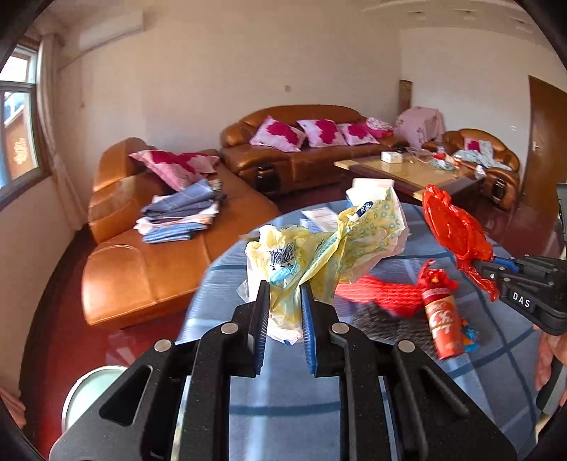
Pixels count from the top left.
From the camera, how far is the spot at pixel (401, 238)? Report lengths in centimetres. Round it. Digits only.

13

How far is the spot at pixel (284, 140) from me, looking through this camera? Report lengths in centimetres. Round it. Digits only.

200

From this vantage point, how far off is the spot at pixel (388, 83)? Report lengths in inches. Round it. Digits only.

118

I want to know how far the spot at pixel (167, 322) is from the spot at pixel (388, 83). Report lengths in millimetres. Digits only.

4562

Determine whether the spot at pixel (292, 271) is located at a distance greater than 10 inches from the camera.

No

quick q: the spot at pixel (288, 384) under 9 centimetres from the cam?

No

